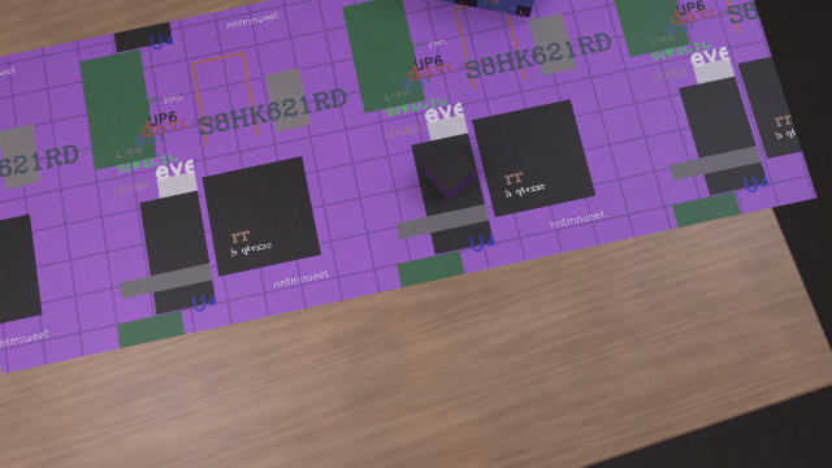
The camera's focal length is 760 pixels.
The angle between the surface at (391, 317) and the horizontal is 0°.
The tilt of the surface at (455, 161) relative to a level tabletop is 0°.
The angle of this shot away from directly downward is 10°.
